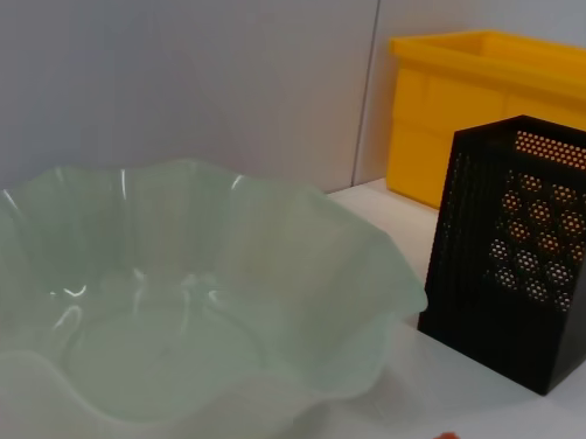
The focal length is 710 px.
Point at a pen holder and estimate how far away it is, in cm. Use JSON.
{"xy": [532, 250], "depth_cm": 32.3}
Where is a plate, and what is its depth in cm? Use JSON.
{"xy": [141, 297], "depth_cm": 37.4}
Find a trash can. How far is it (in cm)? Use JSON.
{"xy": [502, 99], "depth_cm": 47.8}
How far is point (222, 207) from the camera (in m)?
0.40
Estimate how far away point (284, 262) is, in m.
0.38
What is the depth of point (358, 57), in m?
0.53
